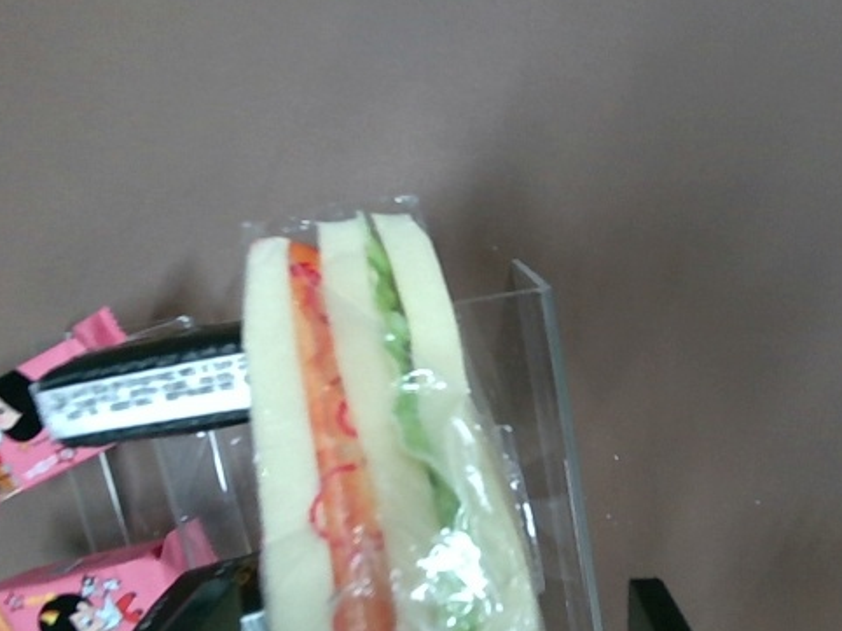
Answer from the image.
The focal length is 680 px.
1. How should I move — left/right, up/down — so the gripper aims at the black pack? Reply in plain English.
Adjust 9.5 cm left and 3.7 cm up.
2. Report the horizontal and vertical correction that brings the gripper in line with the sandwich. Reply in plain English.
You'd go 1.1 cm left and 2.1 cm up.
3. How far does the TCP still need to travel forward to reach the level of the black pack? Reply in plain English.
Looks like 5.7 cm.
